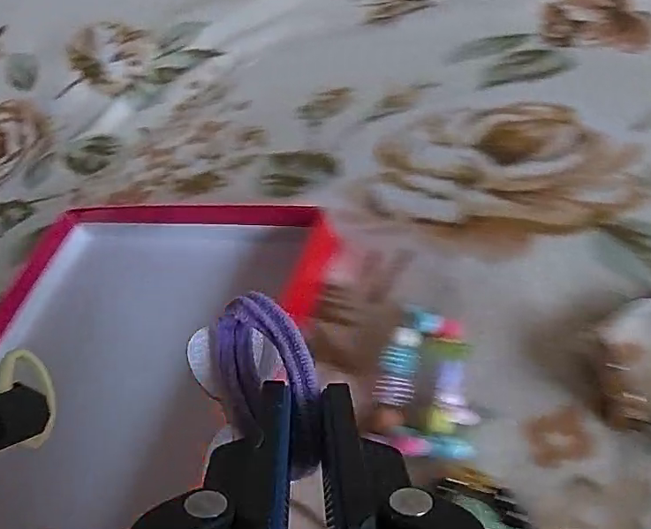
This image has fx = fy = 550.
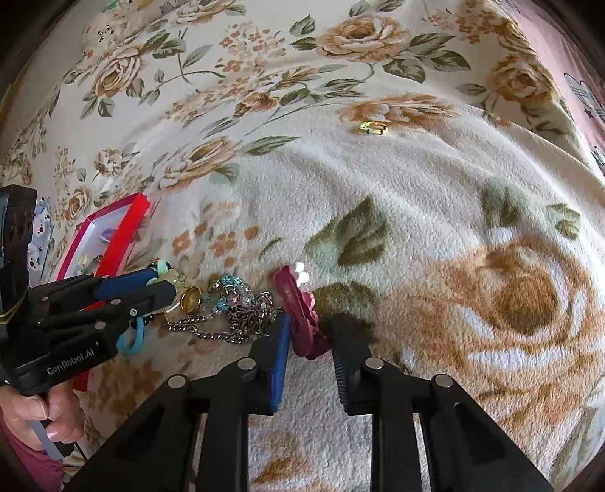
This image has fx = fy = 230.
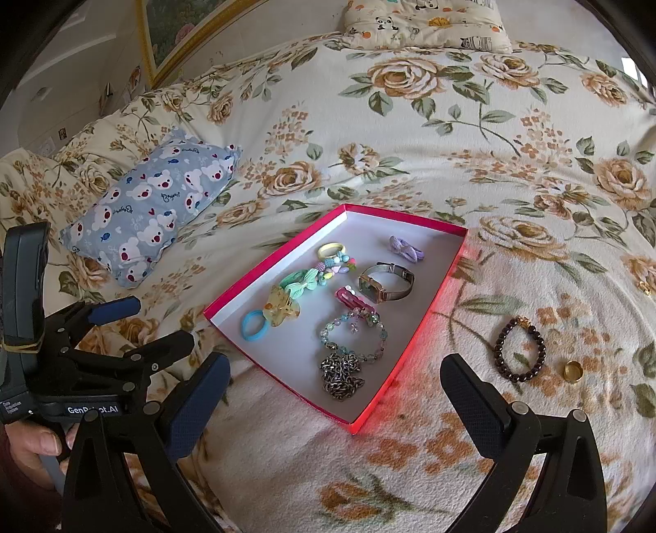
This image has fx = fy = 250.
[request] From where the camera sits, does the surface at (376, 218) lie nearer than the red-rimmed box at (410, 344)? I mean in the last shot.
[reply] no
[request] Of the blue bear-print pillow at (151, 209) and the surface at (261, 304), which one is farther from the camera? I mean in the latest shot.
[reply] the blue bear-print pillow at (151, 209)
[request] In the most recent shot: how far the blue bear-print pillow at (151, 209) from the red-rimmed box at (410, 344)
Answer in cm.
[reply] 66.9 centimeters
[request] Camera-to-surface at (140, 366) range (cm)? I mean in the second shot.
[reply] 13.9 centimeters
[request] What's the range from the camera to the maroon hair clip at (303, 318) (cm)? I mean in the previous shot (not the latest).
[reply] 12.2 centimeters
